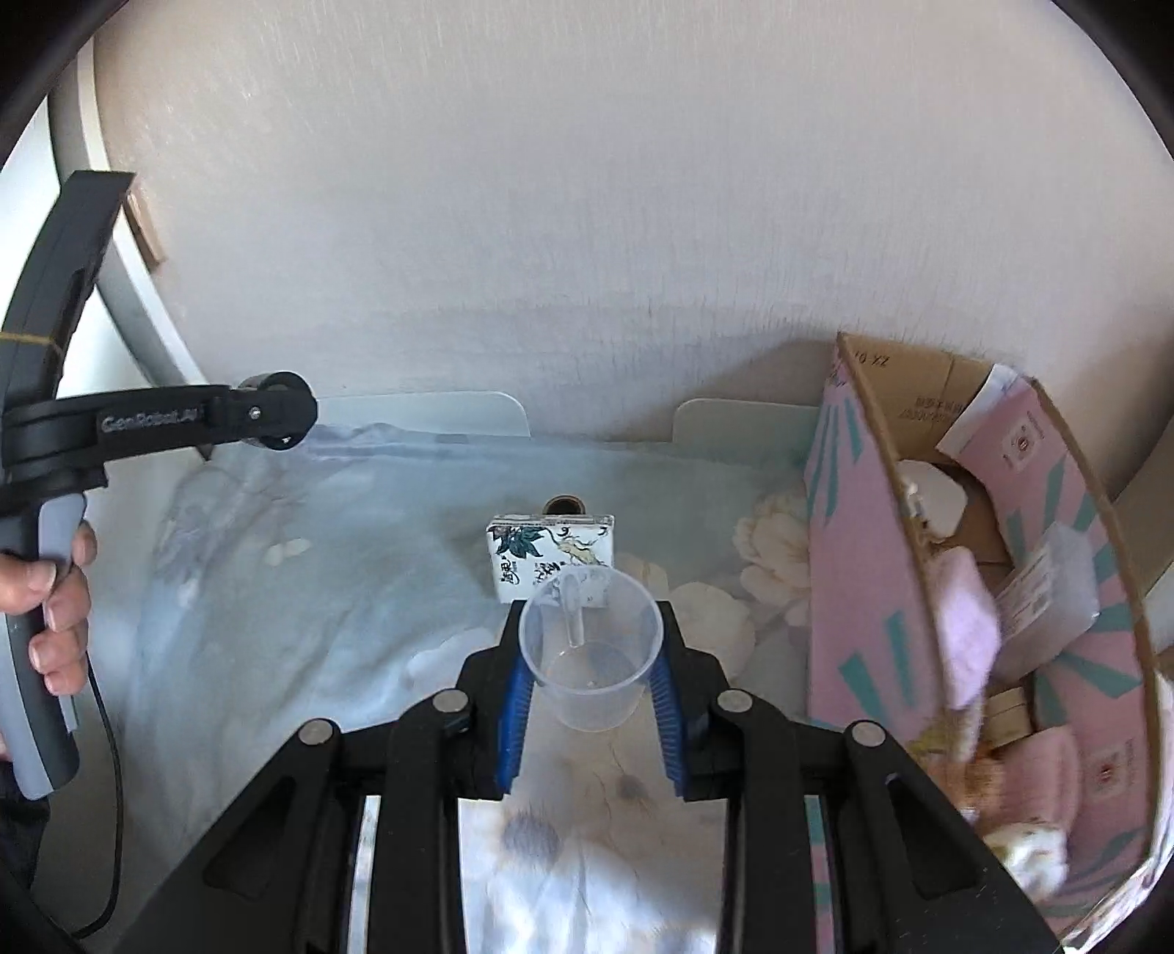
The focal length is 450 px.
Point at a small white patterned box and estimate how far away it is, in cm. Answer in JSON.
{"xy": [527, 548], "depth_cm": 22.4}
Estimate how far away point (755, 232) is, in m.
0.19
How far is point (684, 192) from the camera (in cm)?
18.1
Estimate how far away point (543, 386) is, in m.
0.29
